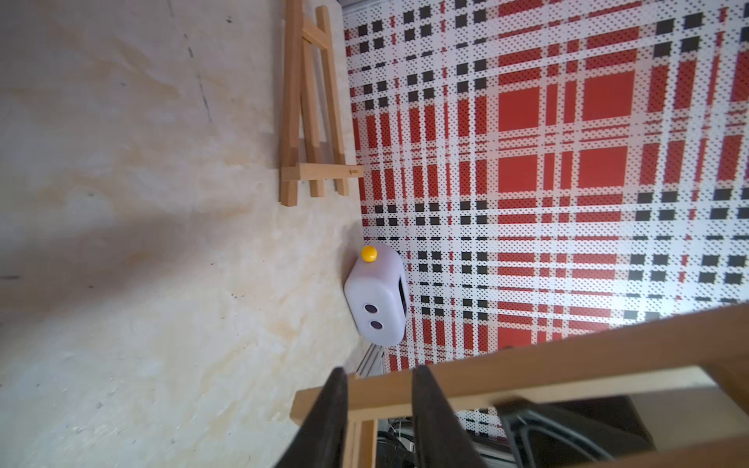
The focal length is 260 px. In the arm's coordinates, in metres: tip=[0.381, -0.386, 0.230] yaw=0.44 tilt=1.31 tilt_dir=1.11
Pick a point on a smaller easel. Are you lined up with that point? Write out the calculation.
Smaller easel: at (305, 34)
Going straight down, the gripper lands at: (56, 340)
Error right in the picture ≈ 0.167 m
Error up in the picture ≈ 0.348 m
Picture right, in the arm's axes = (cos(yaw), sin(yaw)) = (cos(0.44), sin(0.44)) = (0.905, 0.426)
Picture up, in the arm's axes = (-sin(yaw), cos(yaw)) = (-0.426, 0.905)
Move = error right × picture right + error up × picture up = 0.167 × (0.905, 0.426) + 0.348 × (-0.426, 0.905) = (0.003, 0.386) m
Goal = tip + move = (0.381, -0.386) + (0.003, 0.386) = (0.384, 0.000) m
Length of the move = √(0.003² + 0.386²) = 0.386 m
Lined up (within 0.02 m)? 0.386 ≥ 0.02, so no
